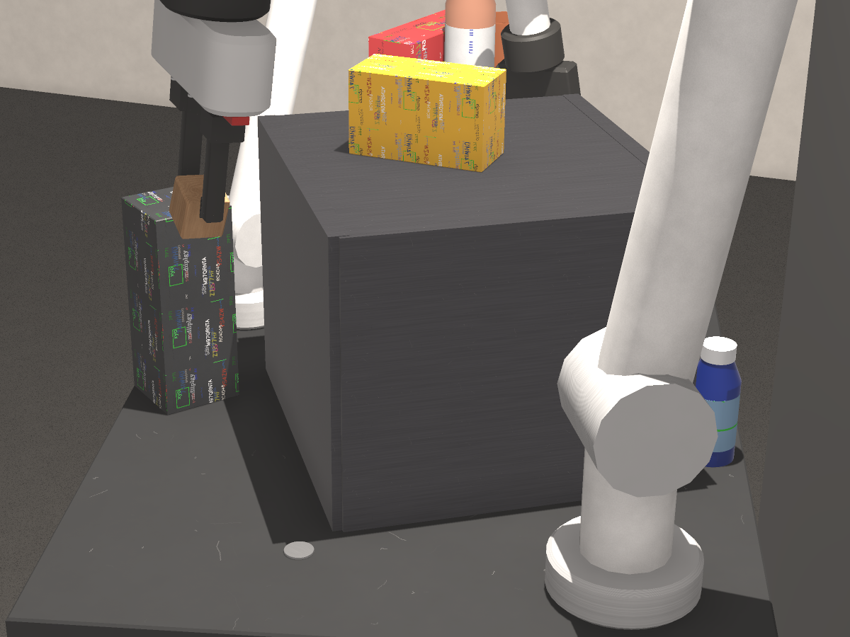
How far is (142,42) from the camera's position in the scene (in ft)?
17.461

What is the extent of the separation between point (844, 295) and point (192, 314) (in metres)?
0.747

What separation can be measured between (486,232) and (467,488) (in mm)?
226

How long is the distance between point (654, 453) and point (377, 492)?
0.264 metres

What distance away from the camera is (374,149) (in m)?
1.396

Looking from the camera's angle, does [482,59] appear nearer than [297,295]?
No

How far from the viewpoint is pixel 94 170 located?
4.808 m

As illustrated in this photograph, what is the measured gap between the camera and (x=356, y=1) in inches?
197.68

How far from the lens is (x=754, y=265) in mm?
4198

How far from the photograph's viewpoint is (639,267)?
1136 mm

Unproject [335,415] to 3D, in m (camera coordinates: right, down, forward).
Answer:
(-0.071, 0.076, 1.293)

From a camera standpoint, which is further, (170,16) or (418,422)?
(418,422)

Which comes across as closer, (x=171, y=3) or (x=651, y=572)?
(x=171, y=3)

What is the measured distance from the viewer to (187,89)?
1010 millimetres

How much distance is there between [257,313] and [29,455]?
5.622 ft

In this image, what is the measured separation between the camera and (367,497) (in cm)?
132.7

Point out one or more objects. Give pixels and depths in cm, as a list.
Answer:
- cube (190, 209): 105.5 cm
- bottle (720, 393): 140.9 cm

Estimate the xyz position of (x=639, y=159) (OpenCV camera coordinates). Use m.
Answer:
(0.183, -0.136, 1.400)
